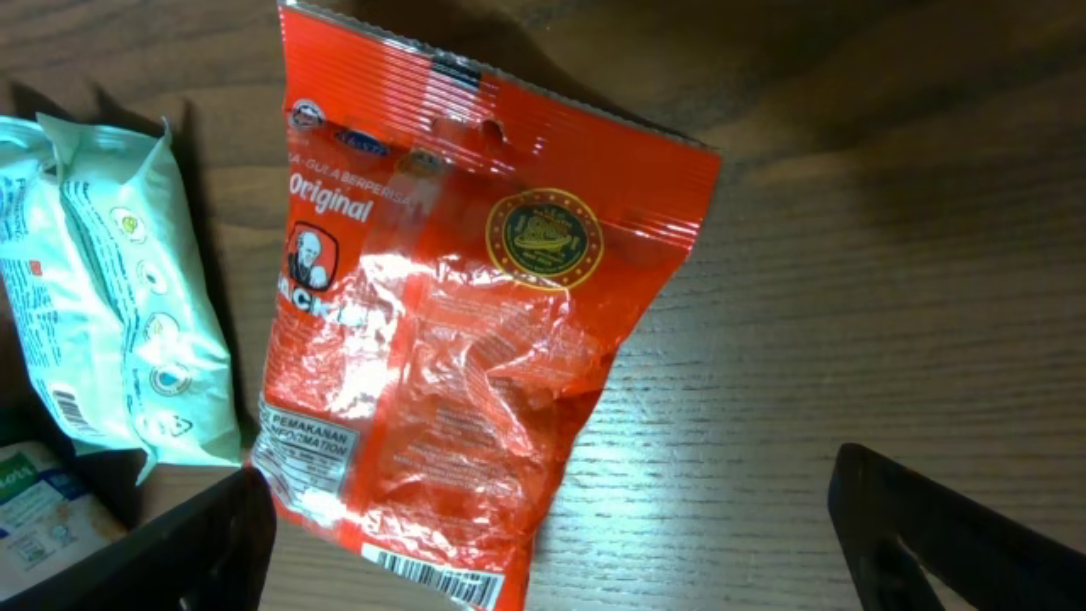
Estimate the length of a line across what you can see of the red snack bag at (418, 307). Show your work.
Physical size ≈ 13.9 cm
Endpoints: (331, 538), (506, 74)
Size in the image = √((506 - 331)² + (538 - 74)²) = 496 px
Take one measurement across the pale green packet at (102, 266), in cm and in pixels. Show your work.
Physical size ≈ 12.2 cm
Endpoints: (63, 122), (155, 462)
Size in the image = √((155 - 63)² + (462 - 122)²) = 352 px
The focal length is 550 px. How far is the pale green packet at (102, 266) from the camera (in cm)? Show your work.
Depth = focal length × physical size / size in the image = 550 × 12.2 / 352 = 19.1 cm
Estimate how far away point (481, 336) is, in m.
0.140
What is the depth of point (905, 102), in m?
0.128
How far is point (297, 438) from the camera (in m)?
0.157
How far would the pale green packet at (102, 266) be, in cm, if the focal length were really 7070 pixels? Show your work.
Depth = focal length × physical size / size in the image = 7070 × 12.2 / 352 = 245.0 cm
